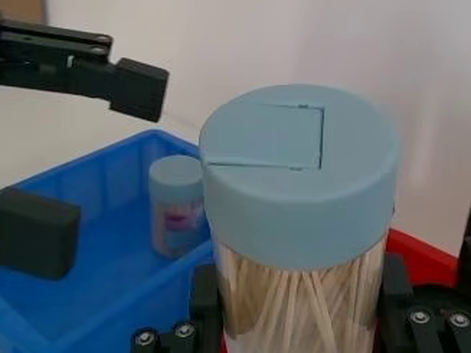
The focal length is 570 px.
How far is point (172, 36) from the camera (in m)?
0.706
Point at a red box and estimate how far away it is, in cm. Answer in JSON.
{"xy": [429, 265], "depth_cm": 43.8}
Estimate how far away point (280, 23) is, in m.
0.597
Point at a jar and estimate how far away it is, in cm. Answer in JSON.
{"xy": [298, 157], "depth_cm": 12.1}
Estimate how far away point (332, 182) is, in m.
0.114
